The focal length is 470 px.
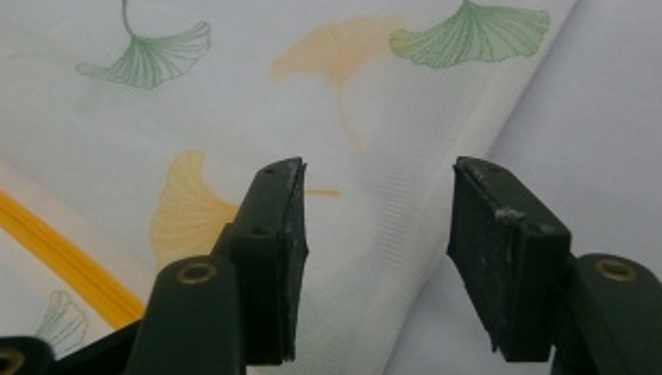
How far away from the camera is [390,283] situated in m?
0.139

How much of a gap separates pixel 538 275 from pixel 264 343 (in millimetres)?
45

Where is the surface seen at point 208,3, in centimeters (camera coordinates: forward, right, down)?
(20.6, -5.3, -8.1)

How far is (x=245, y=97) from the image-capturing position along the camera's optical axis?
18.0 centimetres

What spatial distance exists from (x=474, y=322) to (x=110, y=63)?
17.9 cm

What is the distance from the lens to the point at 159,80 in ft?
0.633

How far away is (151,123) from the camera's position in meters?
0.184

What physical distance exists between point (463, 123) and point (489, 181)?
0.071 meters

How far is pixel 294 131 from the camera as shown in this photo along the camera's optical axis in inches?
6.62

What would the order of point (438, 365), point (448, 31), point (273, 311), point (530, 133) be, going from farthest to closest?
point (448, 31) → point (530, 133) → point (438, 365) → point (273, 311)

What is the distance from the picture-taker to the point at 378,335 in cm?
13.4

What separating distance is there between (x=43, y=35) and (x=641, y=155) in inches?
9.75

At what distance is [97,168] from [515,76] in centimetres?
15.8

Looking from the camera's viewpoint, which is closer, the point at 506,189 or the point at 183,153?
the point at 506,189

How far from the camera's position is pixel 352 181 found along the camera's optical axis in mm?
155

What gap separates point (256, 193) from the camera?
8.8cm

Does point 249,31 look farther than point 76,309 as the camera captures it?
Yes

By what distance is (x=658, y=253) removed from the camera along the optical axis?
12.6 cm

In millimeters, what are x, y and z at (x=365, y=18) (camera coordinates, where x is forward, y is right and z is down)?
(183, 14, -67)

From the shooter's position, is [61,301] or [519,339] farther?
[61,301]

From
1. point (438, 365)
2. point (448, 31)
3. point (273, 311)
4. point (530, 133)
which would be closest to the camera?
point (273, 311)

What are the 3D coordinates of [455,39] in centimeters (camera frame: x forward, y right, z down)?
(17.0, 4.6, -5.5)
